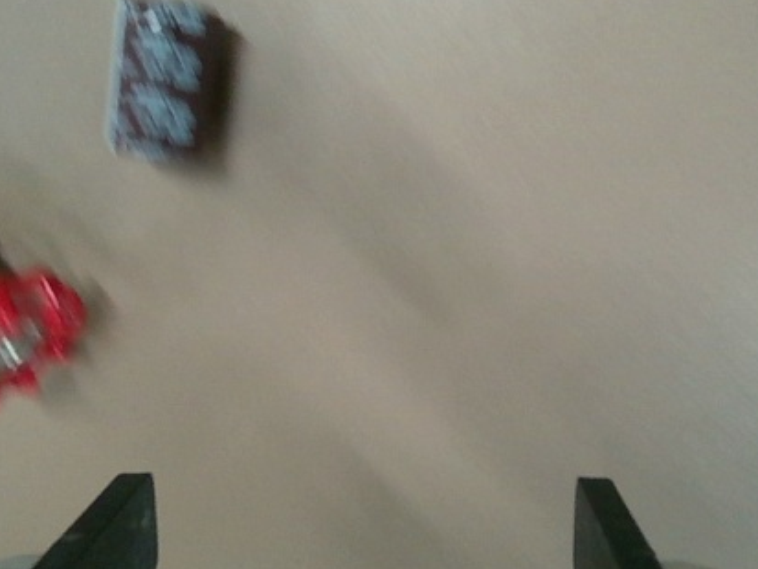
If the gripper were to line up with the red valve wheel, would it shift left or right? Left.
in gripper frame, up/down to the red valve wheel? 3.4 cm up.
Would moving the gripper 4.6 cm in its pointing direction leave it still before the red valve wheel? Yep.
